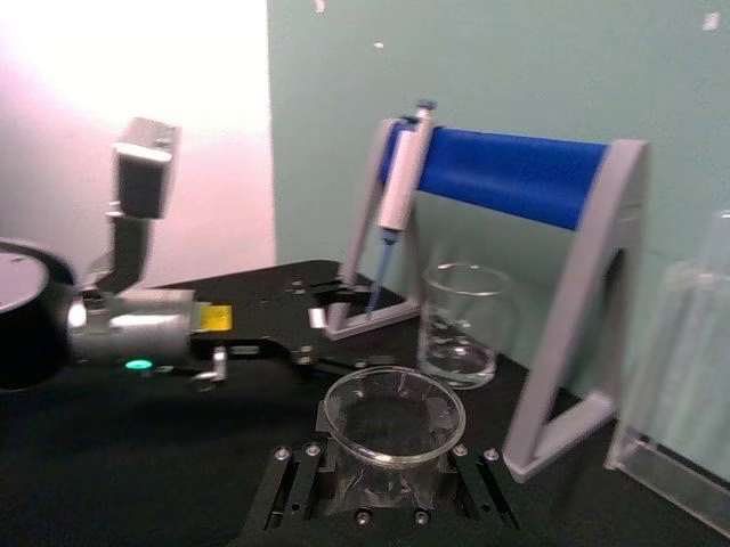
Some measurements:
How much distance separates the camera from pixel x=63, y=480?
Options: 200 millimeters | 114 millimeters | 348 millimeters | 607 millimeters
348 millimeters
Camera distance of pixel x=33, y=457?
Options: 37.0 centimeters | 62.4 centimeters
37.0 centimeters
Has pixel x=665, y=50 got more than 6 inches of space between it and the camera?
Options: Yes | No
Yes
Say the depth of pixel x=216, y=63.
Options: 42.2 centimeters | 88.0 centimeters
88.0 centimeters
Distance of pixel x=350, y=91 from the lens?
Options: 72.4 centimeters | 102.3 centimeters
72.4 centimeters
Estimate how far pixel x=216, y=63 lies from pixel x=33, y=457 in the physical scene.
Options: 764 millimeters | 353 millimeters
764 millimeters
